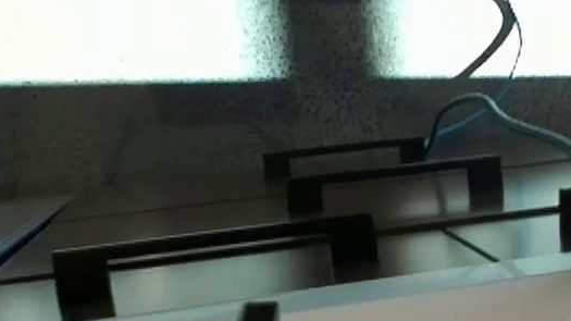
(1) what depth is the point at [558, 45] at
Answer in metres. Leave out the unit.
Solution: 1.31
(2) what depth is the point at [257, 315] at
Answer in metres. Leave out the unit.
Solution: 0.15
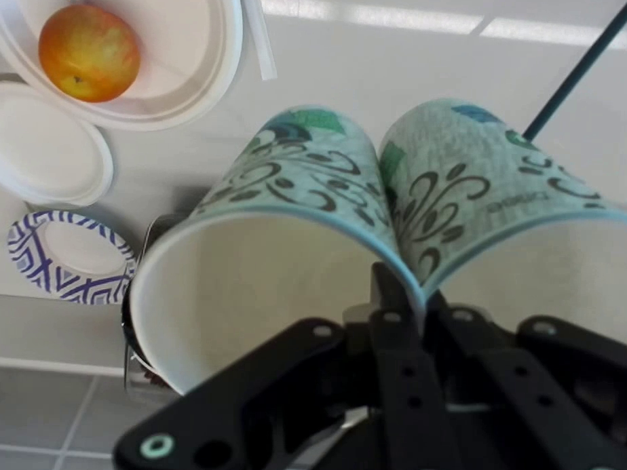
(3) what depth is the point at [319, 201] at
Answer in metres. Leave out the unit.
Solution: 0.14
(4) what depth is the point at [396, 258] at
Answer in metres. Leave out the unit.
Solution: 0.13
